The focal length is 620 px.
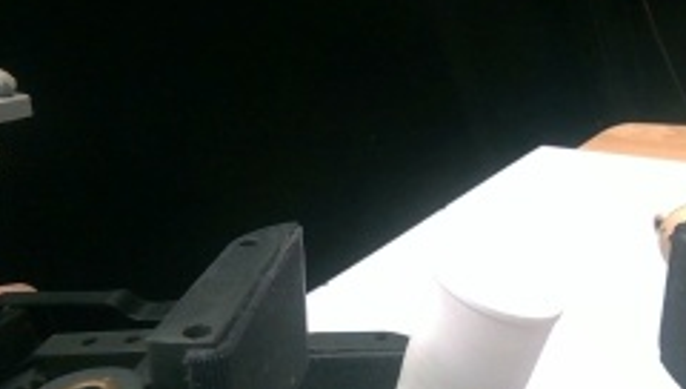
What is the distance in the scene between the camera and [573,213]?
442 mm

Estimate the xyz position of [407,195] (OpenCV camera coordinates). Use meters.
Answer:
(0.135, 0.004, 1.267)

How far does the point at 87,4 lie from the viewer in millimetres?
1013

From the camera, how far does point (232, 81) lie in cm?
110.8

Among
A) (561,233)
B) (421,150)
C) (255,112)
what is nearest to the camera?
(561,233)

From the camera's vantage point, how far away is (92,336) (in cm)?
15.5

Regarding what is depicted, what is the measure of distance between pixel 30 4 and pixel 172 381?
105.7 centimetres

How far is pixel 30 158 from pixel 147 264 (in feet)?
0.779

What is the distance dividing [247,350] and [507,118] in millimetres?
1324

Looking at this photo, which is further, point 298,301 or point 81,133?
point 81,133

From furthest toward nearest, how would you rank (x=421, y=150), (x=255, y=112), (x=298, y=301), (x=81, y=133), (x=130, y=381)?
(x=421, y=150), (x=255, y=112), (x=81, y=133), (x=298, y=301), (x=130, y=381)

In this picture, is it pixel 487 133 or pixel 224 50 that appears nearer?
pixel 224 50

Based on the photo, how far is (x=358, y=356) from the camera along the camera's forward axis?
0.140 m

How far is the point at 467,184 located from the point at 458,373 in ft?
4.046

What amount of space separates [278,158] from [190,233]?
0.203 meters

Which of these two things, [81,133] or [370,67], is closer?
[81,133]

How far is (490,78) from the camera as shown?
1.304 meters

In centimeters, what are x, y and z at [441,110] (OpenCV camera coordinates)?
(20.6, -17.2, 127.0)

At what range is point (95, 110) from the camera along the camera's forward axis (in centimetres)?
102.7

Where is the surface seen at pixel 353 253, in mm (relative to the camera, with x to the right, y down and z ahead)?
(24, 117, 1236)

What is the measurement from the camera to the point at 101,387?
6.6 centimetres

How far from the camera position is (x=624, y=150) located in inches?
21.27

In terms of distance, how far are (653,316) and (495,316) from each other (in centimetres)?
24.8
